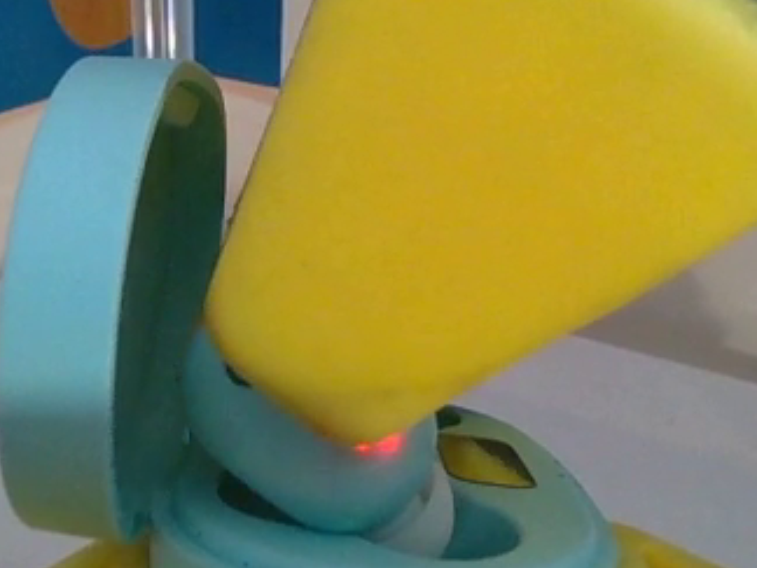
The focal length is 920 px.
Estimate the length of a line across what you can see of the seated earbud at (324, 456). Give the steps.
Actual span ≈ 2.5 cm
Opposite edges: (184, 402), (453, 506)
Span in the image = √((453 - 184)² + (506 - 402)²) = 288 px
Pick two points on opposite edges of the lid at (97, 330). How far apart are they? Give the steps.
Actual span ≈ 4.0 cm
Opposite edges: (61, 532), (146, 58)
Span in the image = √((146 - 61)² + (532 - 58)²) = 482 px
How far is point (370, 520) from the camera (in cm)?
7.2
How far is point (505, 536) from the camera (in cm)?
8.1
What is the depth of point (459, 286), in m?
0.054
